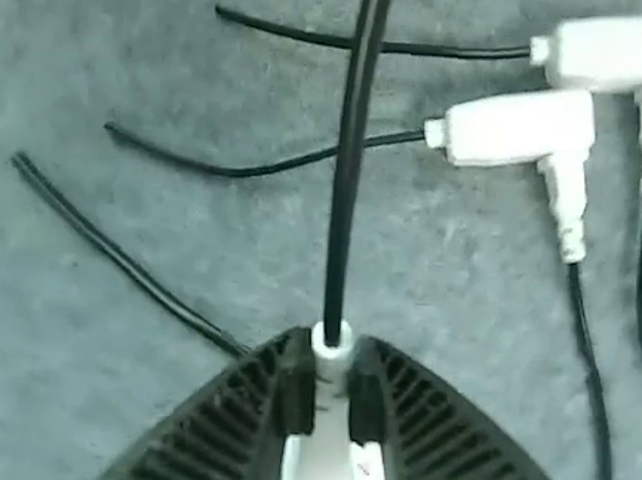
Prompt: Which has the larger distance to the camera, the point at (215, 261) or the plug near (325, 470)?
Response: the point at (215, 261)

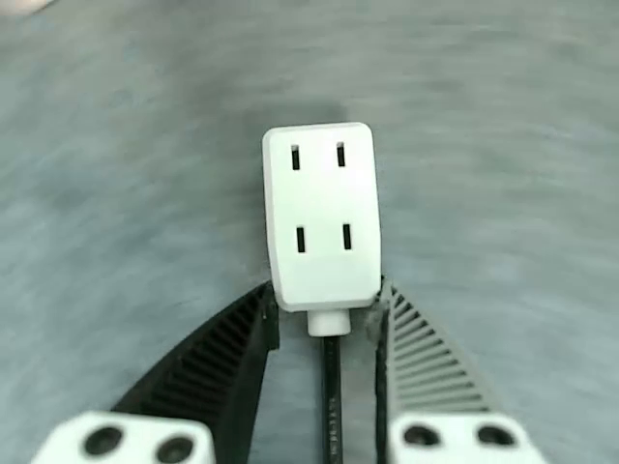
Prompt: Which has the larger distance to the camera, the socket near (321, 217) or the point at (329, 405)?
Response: the point at (329, 405)

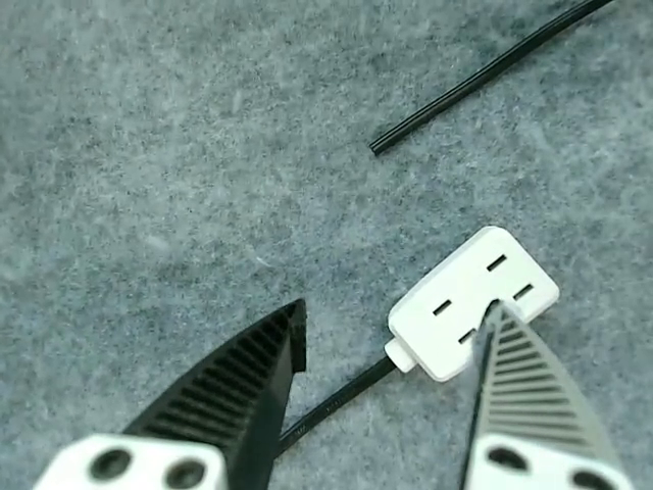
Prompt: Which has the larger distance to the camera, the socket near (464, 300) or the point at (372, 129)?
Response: the point at (372, 129)

